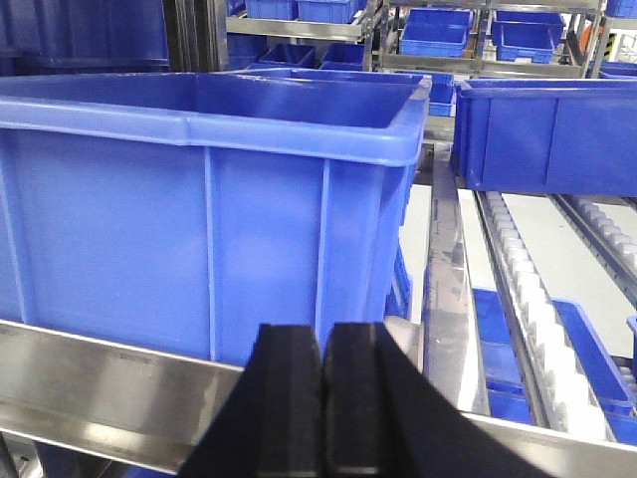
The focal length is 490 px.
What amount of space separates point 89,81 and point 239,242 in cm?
30.9

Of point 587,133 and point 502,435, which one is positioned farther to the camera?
point 587,133

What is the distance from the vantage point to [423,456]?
0.068 meters

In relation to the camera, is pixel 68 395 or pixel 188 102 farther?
pixel 188 102

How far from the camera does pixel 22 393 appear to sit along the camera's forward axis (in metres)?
0.362

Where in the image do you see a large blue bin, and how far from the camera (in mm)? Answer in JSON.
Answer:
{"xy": [200, 220], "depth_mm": 282}

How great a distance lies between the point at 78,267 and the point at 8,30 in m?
0.597

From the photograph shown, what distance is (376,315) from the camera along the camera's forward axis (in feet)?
1.032

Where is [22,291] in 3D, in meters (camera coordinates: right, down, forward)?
(-0.198, 0.046, 0.332)

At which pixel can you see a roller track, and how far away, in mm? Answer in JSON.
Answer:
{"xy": [537, 289], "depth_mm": 476}

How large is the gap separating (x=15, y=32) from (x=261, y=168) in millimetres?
686

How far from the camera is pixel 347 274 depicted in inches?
10.74

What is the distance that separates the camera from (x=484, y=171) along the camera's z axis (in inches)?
32.21

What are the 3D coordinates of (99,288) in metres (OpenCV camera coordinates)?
(-0.143, 0.042, 0.324)

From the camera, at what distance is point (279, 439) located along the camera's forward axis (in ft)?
0.248

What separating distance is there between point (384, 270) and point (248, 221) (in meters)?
0.090

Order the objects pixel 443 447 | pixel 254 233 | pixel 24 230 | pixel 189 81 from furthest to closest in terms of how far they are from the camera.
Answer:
pixel 189 81 > pixel 24 230 > pixel 254 233 > pixel 443 447

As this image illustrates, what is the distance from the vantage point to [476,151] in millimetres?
811

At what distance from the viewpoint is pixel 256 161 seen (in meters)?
0.257
